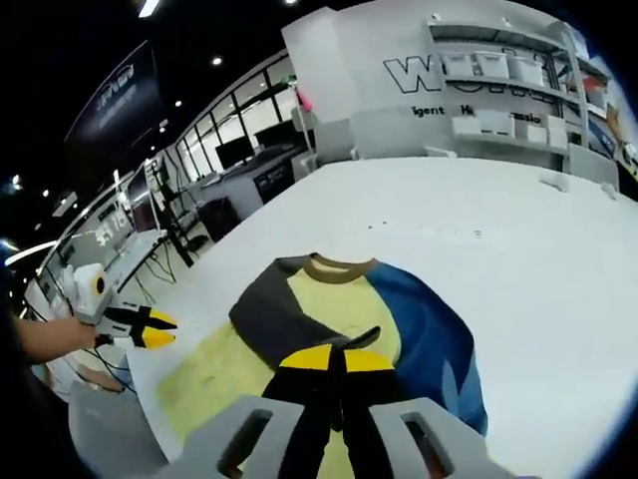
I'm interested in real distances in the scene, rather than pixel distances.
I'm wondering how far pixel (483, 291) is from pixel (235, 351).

36.5 cm

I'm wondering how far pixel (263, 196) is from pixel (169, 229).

161.2 cm

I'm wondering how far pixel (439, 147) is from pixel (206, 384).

268.5 cm

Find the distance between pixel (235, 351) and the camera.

25.3 cm

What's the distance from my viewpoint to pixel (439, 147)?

201.3 cm

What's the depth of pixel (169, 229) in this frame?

61.2 cm

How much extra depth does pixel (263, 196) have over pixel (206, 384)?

191.6 cm

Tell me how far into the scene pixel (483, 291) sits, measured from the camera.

24.1 cm

